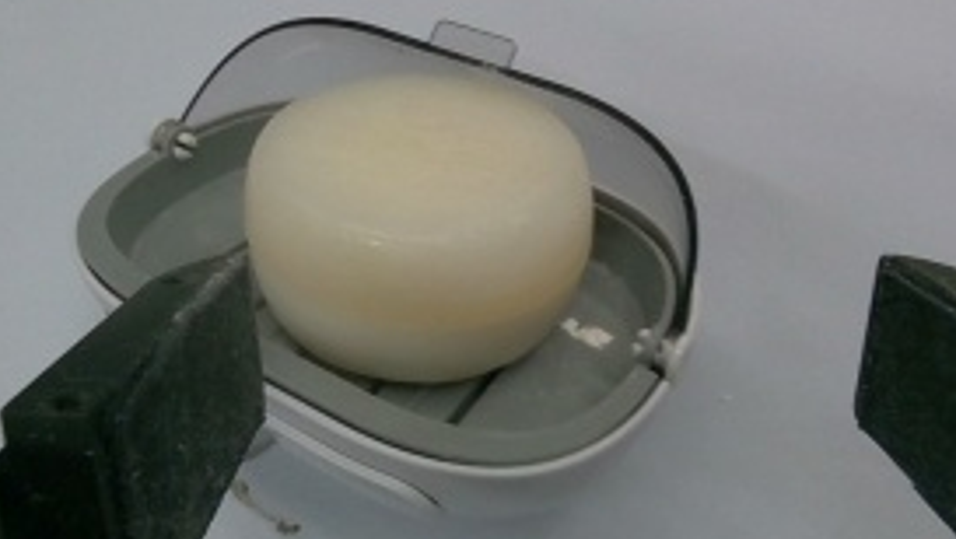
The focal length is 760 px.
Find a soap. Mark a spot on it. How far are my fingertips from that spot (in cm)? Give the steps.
Where the fingertips would meet: at (559, 299), depth ≈ 11.2 cm
Soap: at (418, 225), depth ≈ 12.9 cm
Forward = object depth − fingertip depth = 12.9 − 11.2 = 1.7 cm
Right of the fingertips ≈ -2.2 cm
Down from the fingertips ≈ -1.1 cm
Total distance = √(forward² + right² + down²) = √(1.7² + (-2.2)² + (-1.1)²) = 3.0 cm
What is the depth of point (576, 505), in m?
0.17
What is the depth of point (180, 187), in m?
0.18
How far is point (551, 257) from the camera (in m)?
0.14
